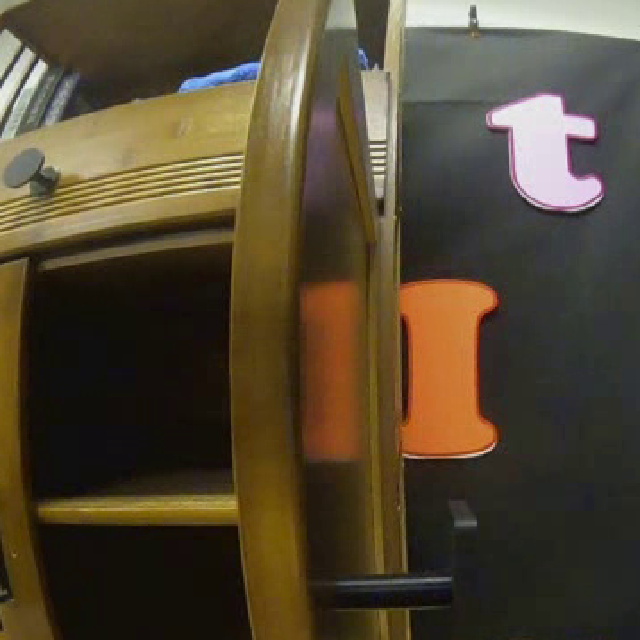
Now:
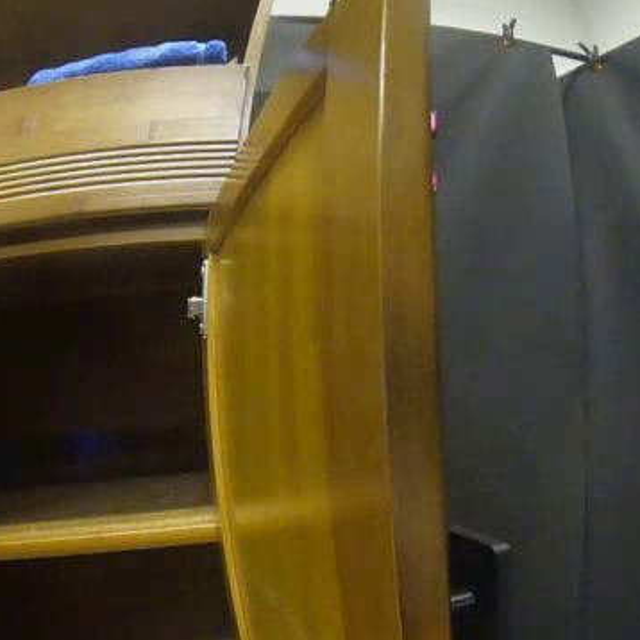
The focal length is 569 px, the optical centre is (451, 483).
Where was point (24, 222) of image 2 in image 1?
[187, 216]
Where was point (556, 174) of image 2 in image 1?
out of view
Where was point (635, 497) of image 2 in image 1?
out of view
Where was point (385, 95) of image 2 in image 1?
moved
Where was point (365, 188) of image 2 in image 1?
moved
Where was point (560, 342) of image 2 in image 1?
out of view
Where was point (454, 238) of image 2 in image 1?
[631, 248]
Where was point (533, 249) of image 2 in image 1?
out of view
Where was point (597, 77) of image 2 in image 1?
out of view
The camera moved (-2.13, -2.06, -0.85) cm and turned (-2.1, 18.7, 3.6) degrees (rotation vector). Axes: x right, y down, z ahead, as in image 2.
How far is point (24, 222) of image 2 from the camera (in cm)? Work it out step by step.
Same point in image 1: (187, 216)
Lens distortion: too large to triangulate
Estimated depth: about 26.8 cm
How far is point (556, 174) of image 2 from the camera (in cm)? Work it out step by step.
Same point in image 1: out of view, so can't triangulate
Estimated depth: about 102.8 cm
